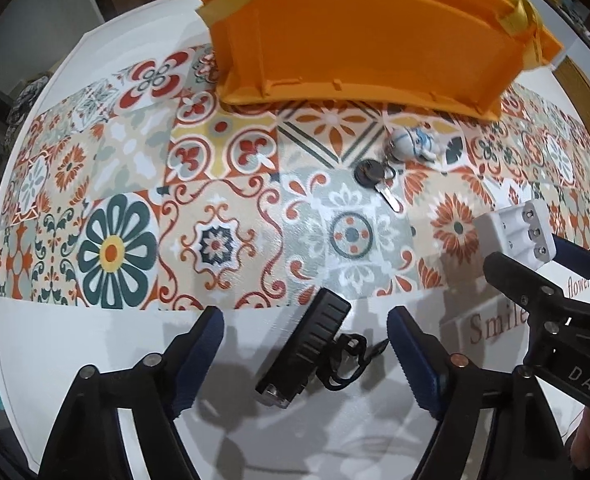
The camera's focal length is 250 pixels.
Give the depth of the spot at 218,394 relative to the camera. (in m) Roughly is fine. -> Roughly 0.14 meters.
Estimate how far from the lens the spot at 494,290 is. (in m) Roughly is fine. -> Roughly 0.16 meters.
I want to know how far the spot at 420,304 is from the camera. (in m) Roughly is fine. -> Roughly 0.16 meters.
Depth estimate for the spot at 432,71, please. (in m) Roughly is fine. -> Roughly 0.16 meters.
